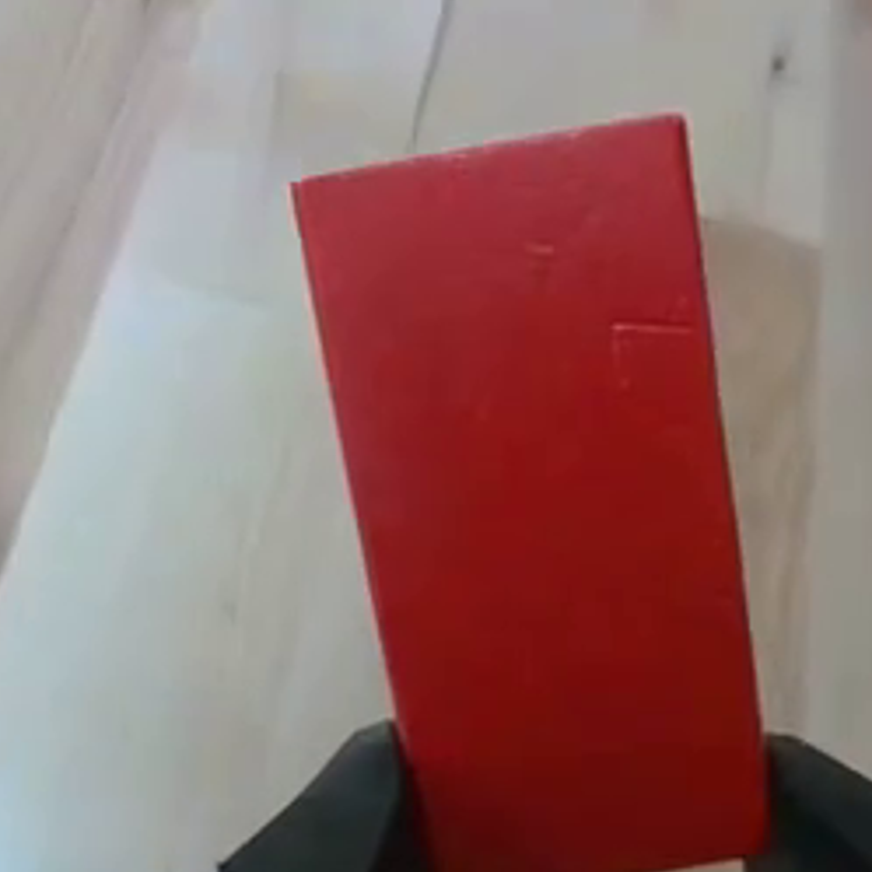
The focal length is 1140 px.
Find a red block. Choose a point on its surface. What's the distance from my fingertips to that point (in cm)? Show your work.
Where the fingertips would meet: pixel (584, 797), depth ≈ 11.0 cm
Red block: pixel (506, 257), depth ≈ 8.6 cm
Ahead = object depth - fingertip depth = 8.6 - 11.0 = -2.4 cm
Right of the fingertips ≈ -0.8 cm
Down from the fingertips ≈ -4.5 cm
Distance = √(ahead² + right² + down²) = √((-2.4)² + (-0.8)² + (-4.5)²) = 5.2 cm
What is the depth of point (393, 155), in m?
0.215
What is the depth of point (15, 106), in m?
0.194
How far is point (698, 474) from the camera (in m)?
0.088
